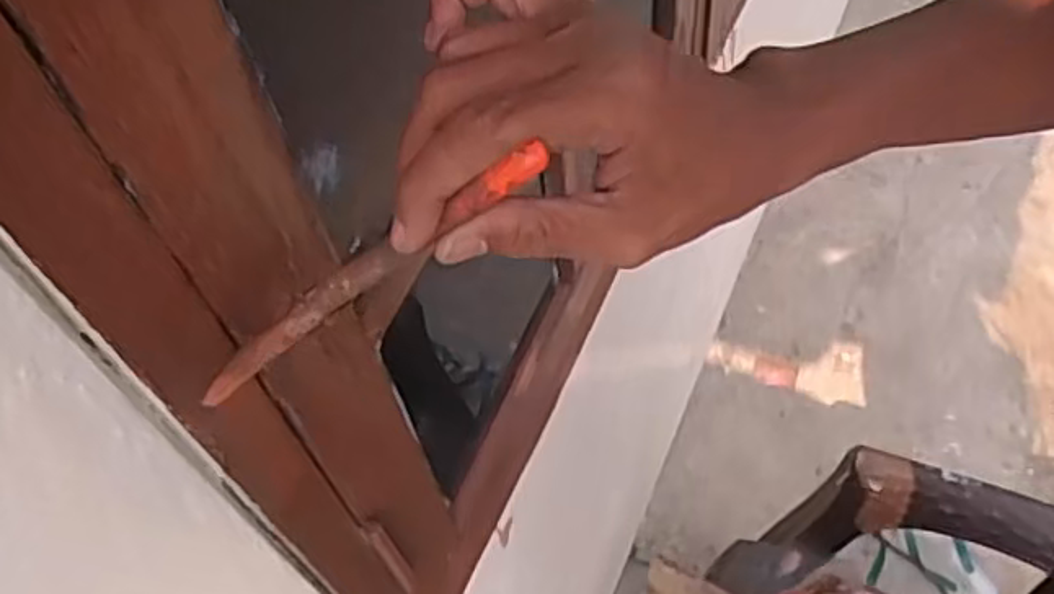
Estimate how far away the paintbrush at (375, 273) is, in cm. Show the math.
Opposite edges: (208, 388), (544, 145)
Actual size across the view ≈ 13.2 cm
Size in pixels = √((544 − 208)² + (388 − 145)²) = 415 px
Focal length ≈ 950 px
Distance from the camera = focal length × actual size ÷ size in pixels = 950 × 13.2 ÷ 415 = 30.2 cm
